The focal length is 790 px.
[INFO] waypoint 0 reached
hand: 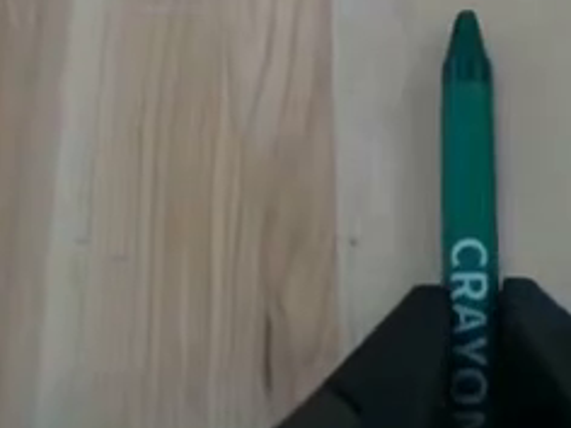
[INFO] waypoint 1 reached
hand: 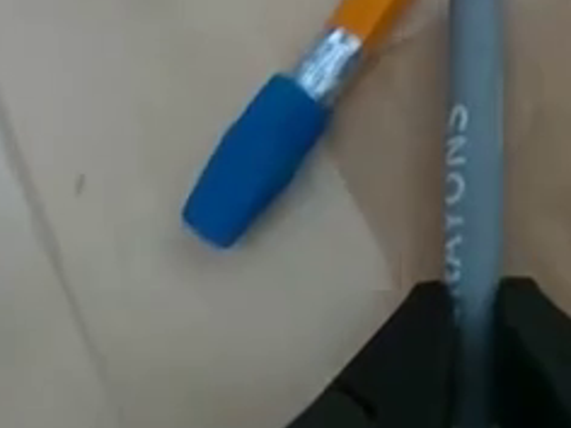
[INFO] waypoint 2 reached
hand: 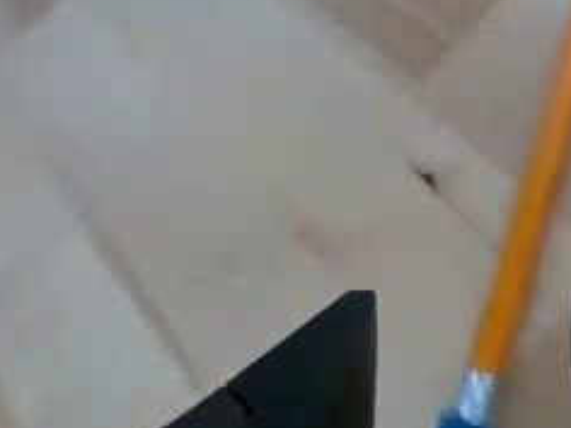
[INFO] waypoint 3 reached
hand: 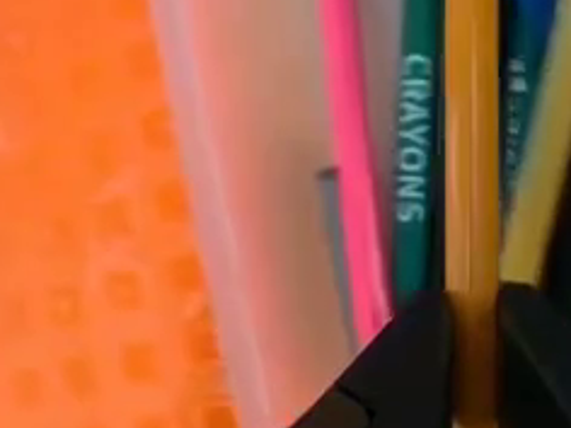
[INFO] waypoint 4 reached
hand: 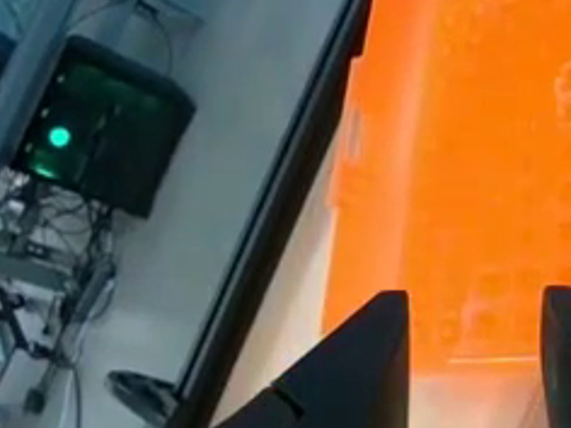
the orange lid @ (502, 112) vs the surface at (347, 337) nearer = surface at (347, 337)
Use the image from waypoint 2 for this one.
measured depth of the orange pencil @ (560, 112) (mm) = 179
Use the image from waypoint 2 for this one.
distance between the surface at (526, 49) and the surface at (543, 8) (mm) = 14
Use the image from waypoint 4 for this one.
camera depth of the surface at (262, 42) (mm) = 2636
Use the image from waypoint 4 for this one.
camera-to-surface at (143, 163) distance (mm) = 2817
